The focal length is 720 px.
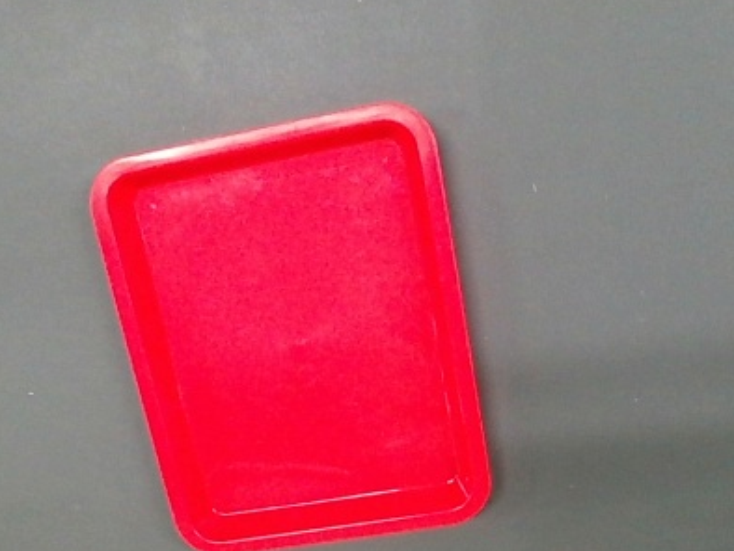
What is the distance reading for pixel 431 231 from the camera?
0.548 m

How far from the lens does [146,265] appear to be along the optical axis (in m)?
0.577

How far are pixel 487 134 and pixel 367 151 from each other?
90mm

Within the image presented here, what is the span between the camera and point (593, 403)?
577 millimetres

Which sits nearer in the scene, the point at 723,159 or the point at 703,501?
the point at 723,159

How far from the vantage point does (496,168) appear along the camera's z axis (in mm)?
557

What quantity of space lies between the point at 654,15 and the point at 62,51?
440mm

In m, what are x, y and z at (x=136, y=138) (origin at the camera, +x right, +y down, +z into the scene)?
(-0.179, -0.106, 0.568)

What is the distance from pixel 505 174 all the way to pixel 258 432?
0.288 meters

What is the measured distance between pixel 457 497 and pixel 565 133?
297 millimetres

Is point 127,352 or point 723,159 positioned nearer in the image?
point 723,159

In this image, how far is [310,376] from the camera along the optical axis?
23.06 inches

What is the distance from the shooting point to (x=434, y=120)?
1.818 feet

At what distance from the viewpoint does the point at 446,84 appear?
55.1 centimetres

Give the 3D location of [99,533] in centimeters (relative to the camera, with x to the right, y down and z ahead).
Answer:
(-23.8, 22.9, 61.8)

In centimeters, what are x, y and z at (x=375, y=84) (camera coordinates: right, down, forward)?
(0.6, -14.1, 55.3)

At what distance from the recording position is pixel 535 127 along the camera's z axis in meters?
0.551

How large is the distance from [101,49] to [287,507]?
15.59 inches

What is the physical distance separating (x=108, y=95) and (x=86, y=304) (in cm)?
16.7

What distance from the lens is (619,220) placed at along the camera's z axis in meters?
0.557
